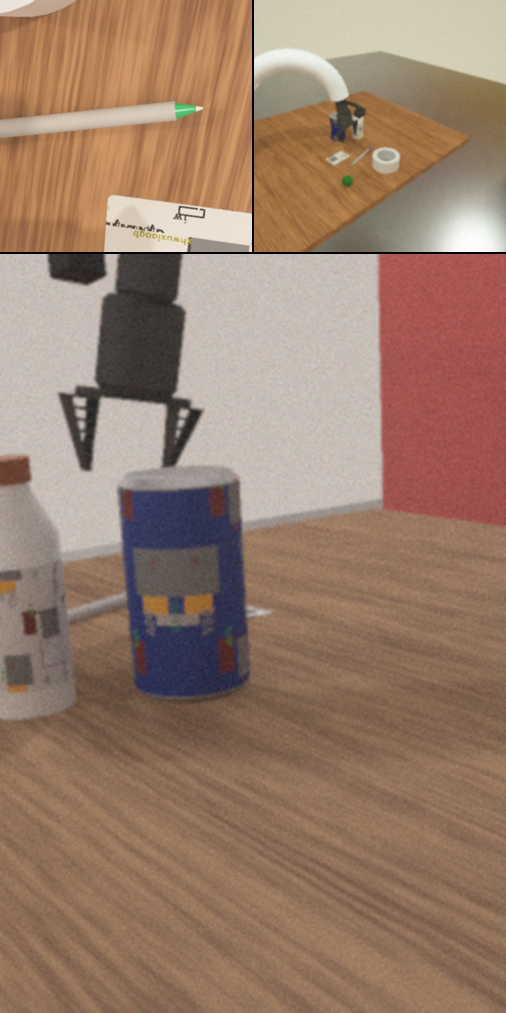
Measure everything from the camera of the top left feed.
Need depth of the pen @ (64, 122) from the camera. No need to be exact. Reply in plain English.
The distance from the camera to the pen @ (64, 122) is 242 millimetres.
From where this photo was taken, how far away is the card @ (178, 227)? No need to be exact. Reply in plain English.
From the lens, the card @ (178, 227) is about 253 millimetres away.
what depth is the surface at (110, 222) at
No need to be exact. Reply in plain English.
The photo places the surface at (110, 222) at a depth of 259 millimetres.
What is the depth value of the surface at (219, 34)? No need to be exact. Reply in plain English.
From the viewpoint of this photo, the surface at (219, 34) is 228 millimetres away.
